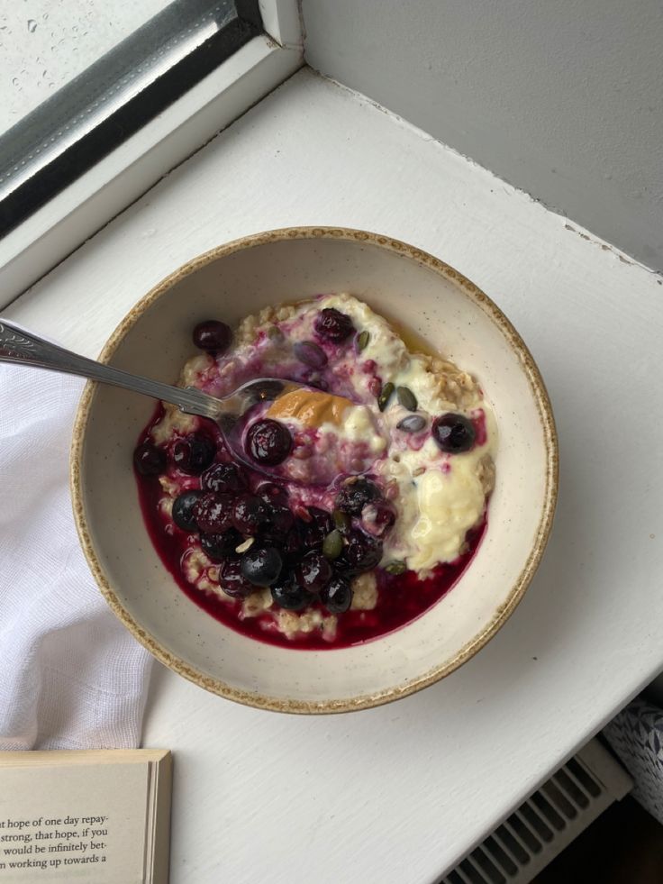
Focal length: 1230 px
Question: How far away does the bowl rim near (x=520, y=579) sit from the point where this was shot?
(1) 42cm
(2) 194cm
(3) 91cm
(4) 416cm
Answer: (1)

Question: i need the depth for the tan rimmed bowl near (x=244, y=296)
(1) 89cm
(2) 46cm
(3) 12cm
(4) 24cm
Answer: (2)

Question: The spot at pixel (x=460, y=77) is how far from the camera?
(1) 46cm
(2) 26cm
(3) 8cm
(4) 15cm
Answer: (1)

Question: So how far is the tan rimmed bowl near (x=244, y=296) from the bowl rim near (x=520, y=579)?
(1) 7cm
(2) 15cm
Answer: (2)

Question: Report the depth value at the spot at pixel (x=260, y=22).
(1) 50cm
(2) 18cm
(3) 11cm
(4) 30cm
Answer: (1)

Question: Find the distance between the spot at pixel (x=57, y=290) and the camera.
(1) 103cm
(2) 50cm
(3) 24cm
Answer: (2)

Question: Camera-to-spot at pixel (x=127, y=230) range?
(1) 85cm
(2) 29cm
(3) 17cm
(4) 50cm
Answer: (4)

